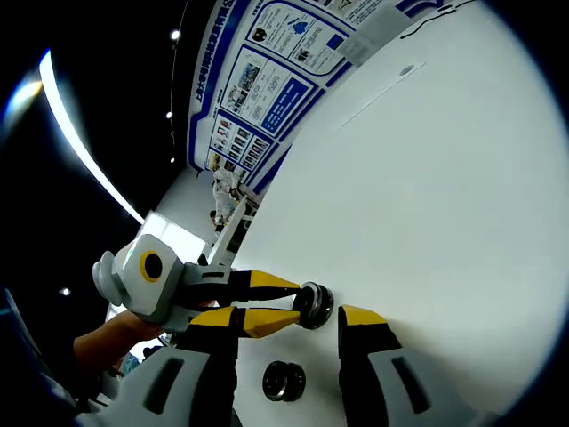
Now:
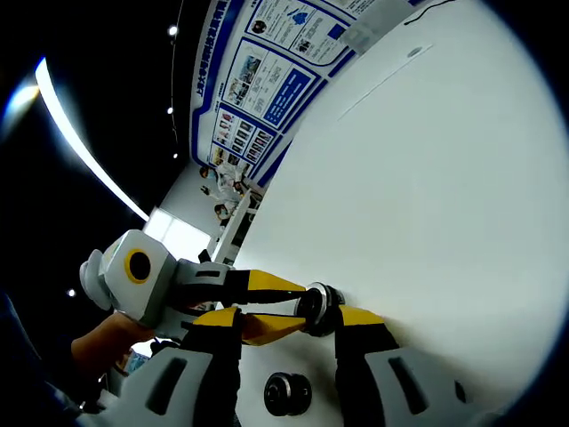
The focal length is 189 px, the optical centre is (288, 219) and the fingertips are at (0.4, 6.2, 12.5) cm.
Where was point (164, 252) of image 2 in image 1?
[173, 254]
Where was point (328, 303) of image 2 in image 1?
[318, 299]
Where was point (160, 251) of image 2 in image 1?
[170, 253]
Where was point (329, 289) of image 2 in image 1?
[320, 288]
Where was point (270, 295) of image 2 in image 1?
[269, 293]
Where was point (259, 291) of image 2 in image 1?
[259, 288]
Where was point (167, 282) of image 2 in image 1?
[175, 282]
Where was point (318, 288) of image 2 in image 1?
[311, 287]
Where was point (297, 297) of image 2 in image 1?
[292, 294]
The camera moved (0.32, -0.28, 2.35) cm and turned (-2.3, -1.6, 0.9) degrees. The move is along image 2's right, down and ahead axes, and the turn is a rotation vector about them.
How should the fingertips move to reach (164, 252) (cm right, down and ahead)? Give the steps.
In image 1: (173, 254)
Lens distortion: too large to triangulate
Estimated depth ~ 14.5 cm
Right of the camera ~ -11.4 cm
Down from the camera ~ 3.0 cm
Offset = (right, down, depth) - fingertips = (-11.4, 3.0, 14.5) - (0.4, 6.2, 12.5) = (-11.8, -3.2, 2.0) cm
Between the fingers? no
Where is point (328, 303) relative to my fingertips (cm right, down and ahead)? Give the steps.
In image 1: (318, 299)
Lens distortion: too large to triangulate
Estimated depth ~ 12.1 cm
Right of the camera ~ 2.8 cm
Down from the camera ~ 5.8 cm
Offset = (right, down, depth) - fingertips = (2.8, 5.8, 12.1) - (0.4, 6.2, 12.5) = (2.4, -0.4, -0.4) cm
Between the fingers? maybe
